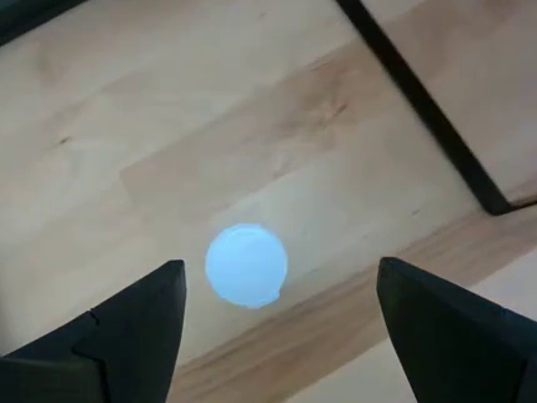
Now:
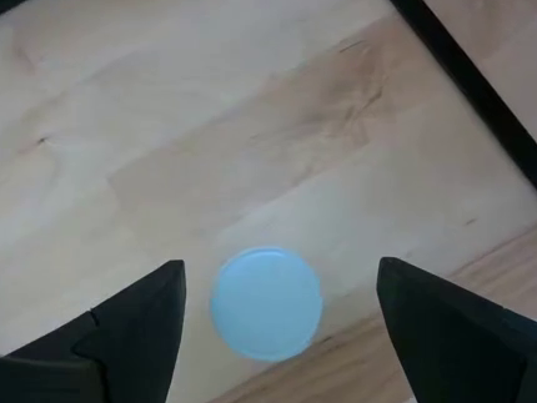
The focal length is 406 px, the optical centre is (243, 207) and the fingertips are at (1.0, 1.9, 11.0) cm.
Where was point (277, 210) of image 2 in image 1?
[260, 199]
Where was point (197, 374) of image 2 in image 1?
[192, 334]
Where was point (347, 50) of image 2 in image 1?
[319, 69]
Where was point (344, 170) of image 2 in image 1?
[315, 168]
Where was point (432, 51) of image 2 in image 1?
[388, 71]
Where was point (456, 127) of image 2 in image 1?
[406, 135]
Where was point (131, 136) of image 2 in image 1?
[139, 138]
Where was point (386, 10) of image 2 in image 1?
[351, 36]
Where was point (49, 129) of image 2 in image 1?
[69, 131]
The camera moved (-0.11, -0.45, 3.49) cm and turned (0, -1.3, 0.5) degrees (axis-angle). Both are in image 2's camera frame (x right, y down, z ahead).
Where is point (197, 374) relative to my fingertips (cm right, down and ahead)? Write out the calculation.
In image 1: (192, 334)
Lens distortion: small
Corrected for the turn = (192, 334) rotated by (0, 1.3, -0.5) degrees = (202, 334)
Shift in y = 334 - 374 = -40 px
Pixels from centre = 334 - 207 = 127 px
Depth = (focal length · move down - pixels from centre · move ahead) / shift = (406 · (-0.45) - 127 · 3.49) / (-40) = (-182.7 - 443.23) / (-40) = -625.93 / (-40) = 15.6 cm
Right of the camera = (x - centre x) · depth / focal length = (197 - 243) · 15.6 / 406 = -1.8 cm
Down from the camera = (y - centre y) · depth / focal length = (374 - 207) · 15.6 / 406 = 6.4 cm
Offset = (right, down, depth) - fingertips = (-1.8, 6.4, 15.6) - (1.0, 1.9, 11.0) = (-2.8, 4.5, 4.6) cm
Between the fingers? no
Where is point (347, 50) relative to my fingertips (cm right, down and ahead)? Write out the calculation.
In image 1: (319, 69)
Lens distortion: small
Corrected for the turn = (319, 69) rotated by (0, 1.3, -0.5) degrees = (327, 68)
Shift in x = 327 - 347 = -20 px
Pixels from centre = 327 - 243 = 84 px
Depth = (focal length · move right - pixels from centre · move ahead) / shift = (406 · (-0.11) - 84 · 3.49) / (-20) = (-44.66 - 293.16) / (-20) = -337.82 / (-20) = 16.9 cm
Right of the camera = (x - centre x) · depth / focal length = (347 - 243) · 16.9 / 406 = 4.3 cm
Down from the camera = (y - centre y) · depth / focal length = (50 - 207) · 16.9 / 406 = -6.5 cm
Offset = (right, down, depth) - fingertips = (4.3, -6.5, 16.9) - (1.0, 1.9, 11.0) = (3.3, -8.4, 5.9) cm
Between the fingers? no
